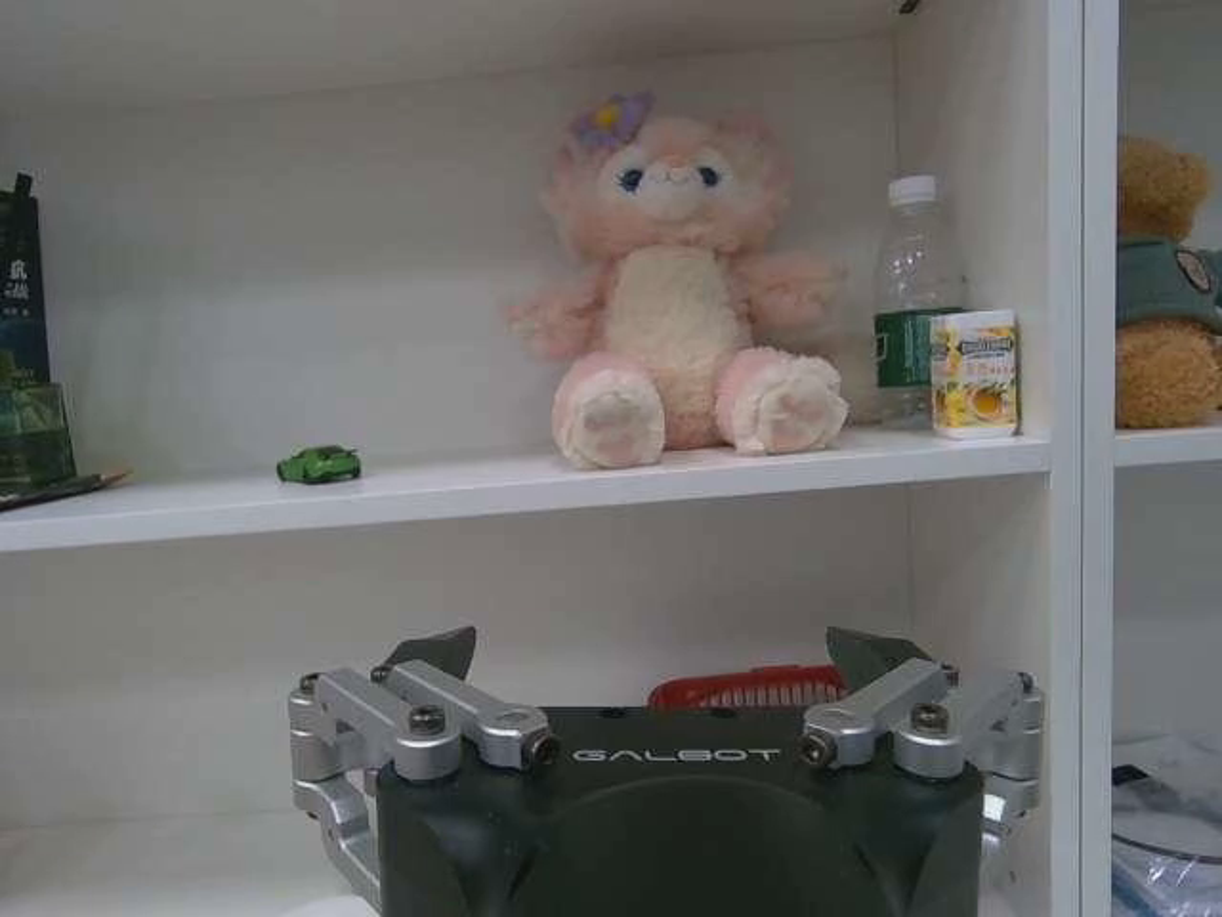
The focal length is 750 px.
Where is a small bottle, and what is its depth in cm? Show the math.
Position in the image: (919, 281)
Endpoints: (877, 301), (965, 301)
Size in the image = 965 − 877 = 88 px
Real size ≈ 5.9 cm
Distance from the camera = focal length × real size / size in the image = 750 × 5.9 / 88 = 50.3 cm
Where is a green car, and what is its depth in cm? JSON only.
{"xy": [319, 463], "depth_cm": 52.3}
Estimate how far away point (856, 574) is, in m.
0.703
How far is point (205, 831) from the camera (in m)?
0.719
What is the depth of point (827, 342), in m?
0.638
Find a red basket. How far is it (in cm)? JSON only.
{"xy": [778, 686], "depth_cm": 70.5}
